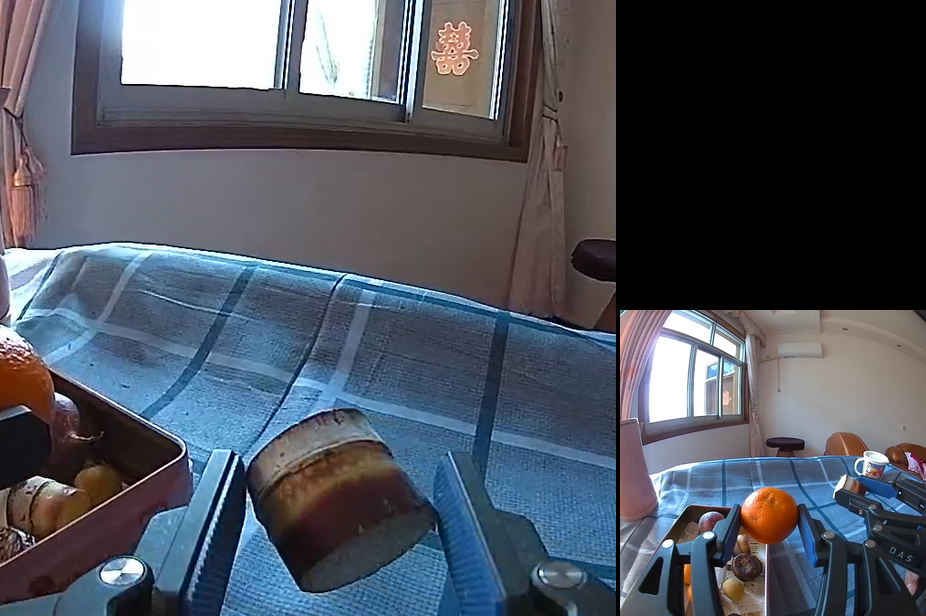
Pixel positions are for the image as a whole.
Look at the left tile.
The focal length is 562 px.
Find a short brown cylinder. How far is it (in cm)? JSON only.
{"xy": [341, 500], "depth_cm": 10.5}
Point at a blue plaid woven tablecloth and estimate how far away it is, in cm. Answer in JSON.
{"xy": [513, 423], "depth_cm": 35.1}
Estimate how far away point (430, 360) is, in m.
0.389
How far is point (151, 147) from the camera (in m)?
1.191
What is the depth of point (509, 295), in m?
2.414
